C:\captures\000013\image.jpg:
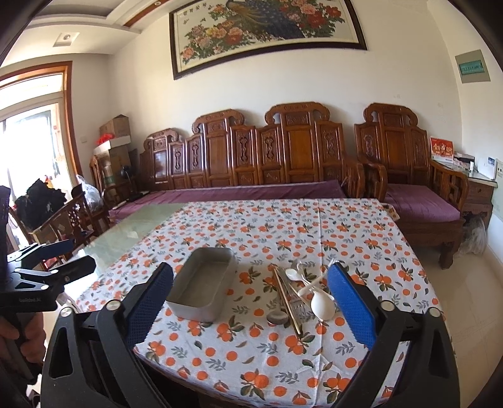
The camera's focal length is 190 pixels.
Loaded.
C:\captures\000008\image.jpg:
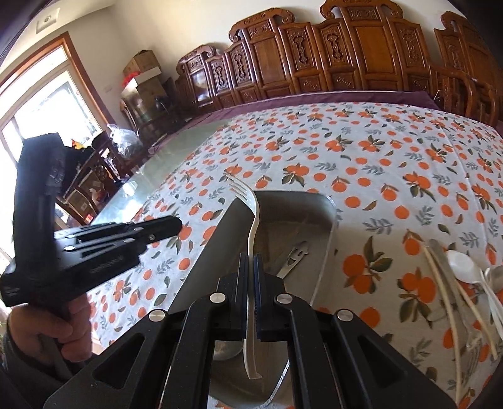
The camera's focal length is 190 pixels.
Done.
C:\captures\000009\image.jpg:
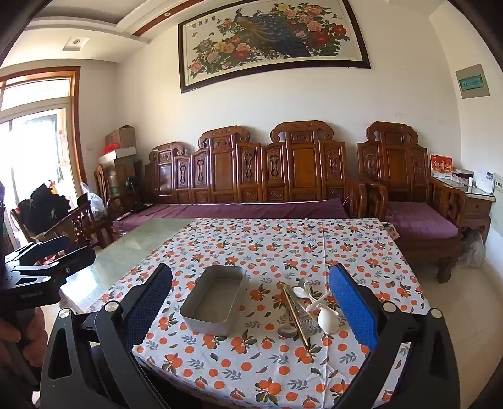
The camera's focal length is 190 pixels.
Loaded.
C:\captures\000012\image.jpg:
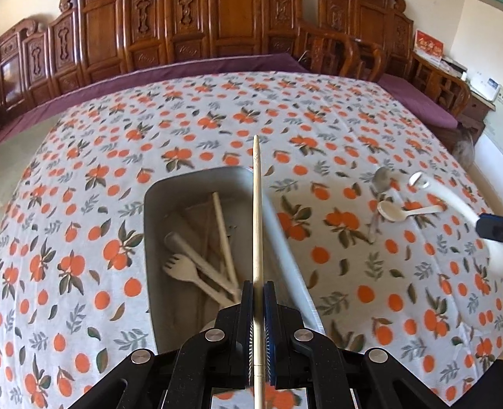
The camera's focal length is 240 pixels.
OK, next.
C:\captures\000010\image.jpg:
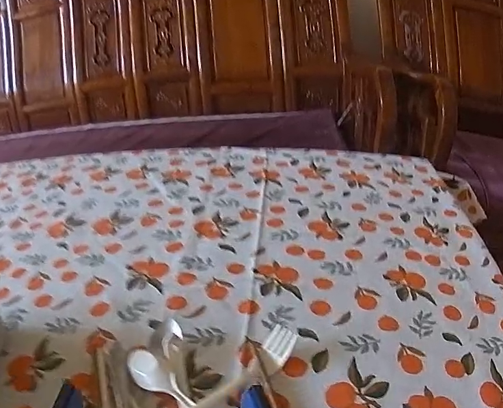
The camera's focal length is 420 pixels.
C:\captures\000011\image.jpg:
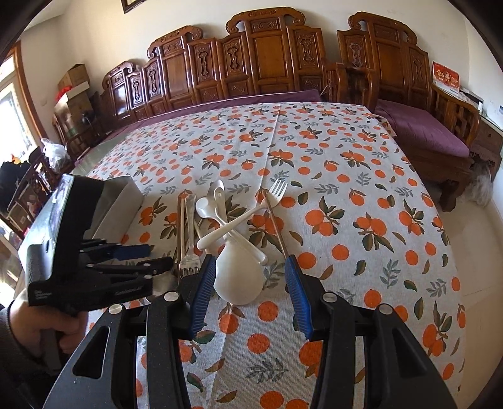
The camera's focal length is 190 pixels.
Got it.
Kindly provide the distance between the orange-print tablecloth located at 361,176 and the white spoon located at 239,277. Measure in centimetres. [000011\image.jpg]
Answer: 25.0 cm.
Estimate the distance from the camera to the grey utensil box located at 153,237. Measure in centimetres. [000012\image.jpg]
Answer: 22.8 cm.
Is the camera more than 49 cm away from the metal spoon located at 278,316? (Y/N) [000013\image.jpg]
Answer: N.
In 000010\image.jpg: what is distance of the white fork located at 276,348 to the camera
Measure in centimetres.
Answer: 34.1 cm.
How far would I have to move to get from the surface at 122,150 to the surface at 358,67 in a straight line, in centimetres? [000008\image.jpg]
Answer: 202.6 cm.
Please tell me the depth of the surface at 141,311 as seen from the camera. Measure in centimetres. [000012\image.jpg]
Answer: 20.3 cm.
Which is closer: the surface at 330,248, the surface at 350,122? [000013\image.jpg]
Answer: The surface at 330,248.
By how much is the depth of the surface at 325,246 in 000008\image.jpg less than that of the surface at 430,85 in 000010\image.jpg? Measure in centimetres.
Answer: 61.3 cm.
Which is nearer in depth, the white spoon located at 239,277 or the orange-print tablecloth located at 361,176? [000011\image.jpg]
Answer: The white spoon.
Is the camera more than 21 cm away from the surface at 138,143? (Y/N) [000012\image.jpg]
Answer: Y.
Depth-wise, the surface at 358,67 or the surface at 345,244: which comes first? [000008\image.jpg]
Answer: The surface at 345,244.
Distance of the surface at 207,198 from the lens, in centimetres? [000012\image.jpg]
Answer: 28.4 cm.
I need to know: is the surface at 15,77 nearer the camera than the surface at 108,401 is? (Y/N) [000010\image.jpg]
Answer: N.
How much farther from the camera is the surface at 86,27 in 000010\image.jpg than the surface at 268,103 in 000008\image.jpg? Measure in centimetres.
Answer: 24.6 cm.
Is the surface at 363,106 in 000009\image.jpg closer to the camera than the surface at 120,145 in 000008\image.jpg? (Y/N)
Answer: Y.
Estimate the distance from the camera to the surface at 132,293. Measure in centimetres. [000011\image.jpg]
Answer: 13.2 cm.
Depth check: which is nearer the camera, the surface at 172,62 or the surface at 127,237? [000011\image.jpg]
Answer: The surface at 127,237.
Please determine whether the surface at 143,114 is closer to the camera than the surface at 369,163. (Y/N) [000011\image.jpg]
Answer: N.
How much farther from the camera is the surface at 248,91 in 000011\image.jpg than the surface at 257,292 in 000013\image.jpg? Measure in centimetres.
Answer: 68.9 cm.
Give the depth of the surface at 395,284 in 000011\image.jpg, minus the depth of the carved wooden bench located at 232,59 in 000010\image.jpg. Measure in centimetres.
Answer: -115.1 cm.
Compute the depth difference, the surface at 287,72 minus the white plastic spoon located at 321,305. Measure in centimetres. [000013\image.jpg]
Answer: 93.3 cm.
